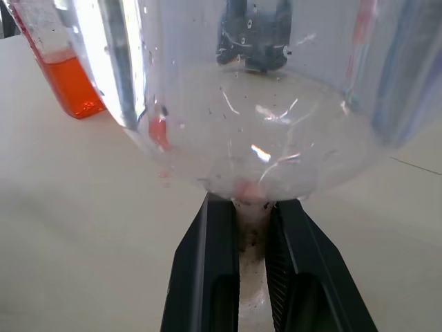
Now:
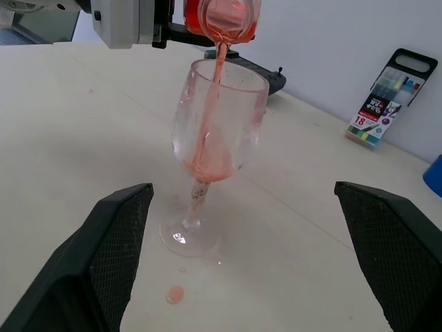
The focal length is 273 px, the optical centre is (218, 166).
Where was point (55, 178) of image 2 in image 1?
out of view
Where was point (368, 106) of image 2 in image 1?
out of view
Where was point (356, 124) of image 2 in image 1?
out of view
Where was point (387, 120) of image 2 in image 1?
out of view
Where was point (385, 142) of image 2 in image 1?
out of view
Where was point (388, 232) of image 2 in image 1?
on the gripper
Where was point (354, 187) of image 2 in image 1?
on the gripper
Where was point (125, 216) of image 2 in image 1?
on the gripper
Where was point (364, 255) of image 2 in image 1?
on the gripper
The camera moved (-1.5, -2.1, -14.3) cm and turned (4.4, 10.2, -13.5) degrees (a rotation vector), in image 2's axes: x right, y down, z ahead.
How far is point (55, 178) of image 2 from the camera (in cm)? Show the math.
Same point in image 1: out of view, so can't triangulate
Depth ≈ 29.2 cm
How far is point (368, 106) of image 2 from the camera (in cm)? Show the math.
Same point in image 1: out of view, so can't triangulate
Depth ≈ 54.5 cm
